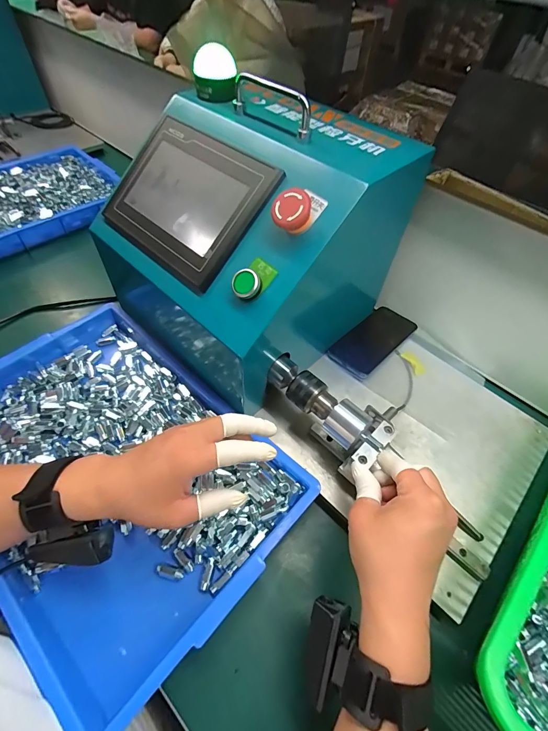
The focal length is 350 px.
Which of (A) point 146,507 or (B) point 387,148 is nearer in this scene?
(A) point 146,507

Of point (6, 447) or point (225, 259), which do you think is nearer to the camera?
point (225, 259)

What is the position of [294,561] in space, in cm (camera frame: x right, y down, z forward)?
(2.3, 21.9, 38.7)

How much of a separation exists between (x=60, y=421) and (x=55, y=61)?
1209mm

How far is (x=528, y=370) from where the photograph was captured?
0.601m

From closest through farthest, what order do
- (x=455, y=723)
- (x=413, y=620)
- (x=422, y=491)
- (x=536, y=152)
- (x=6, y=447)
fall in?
(x=413, y=620)
(x=422, y=491)
(x=455, y=723)
(x=6, y=447)
(x=536, y=152)

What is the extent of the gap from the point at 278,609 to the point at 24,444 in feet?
1.185

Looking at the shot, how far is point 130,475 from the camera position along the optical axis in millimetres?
292

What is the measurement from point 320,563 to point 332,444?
13.3cm

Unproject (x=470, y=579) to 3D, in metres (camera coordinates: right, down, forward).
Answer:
(0.205, 0.223, 0.362)

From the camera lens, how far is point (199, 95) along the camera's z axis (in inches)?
16.51

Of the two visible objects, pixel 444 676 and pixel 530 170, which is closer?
pixel 444 676

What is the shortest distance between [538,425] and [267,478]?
380 millimetres

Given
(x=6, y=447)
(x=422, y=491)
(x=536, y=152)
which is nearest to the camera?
(x=422, y=491)

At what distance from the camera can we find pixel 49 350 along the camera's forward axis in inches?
20.16

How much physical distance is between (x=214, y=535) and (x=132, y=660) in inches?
4.93

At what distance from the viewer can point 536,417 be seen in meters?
0.493

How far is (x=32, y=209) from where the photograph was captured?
723 mm

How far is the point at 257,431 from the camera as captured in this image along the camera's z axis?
338mm

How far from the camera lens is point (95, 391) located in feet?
1.585

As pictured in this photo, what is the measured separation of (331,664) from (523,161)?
217.1cm

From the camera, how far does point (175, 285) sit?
390 mm

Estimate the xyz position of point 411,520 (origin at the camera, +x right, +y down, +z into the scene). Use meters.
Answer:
(0.108, 0.122, 0.273)
